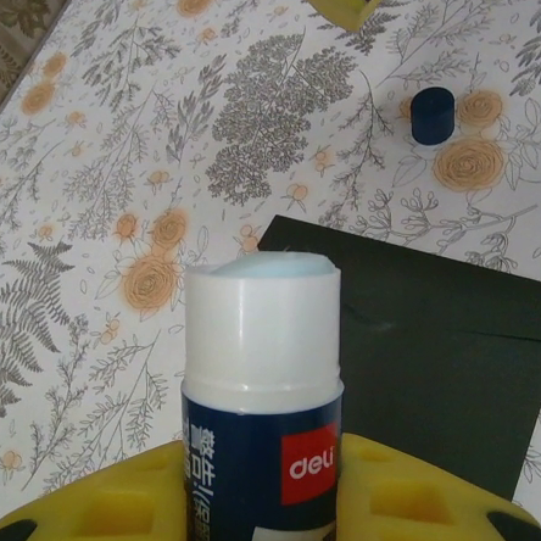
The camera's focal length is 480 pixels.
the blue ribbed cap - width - 0.024 m.
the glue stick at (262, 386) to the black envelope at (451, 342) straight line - 0.213 m.
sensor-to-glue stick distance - 0.063 m.
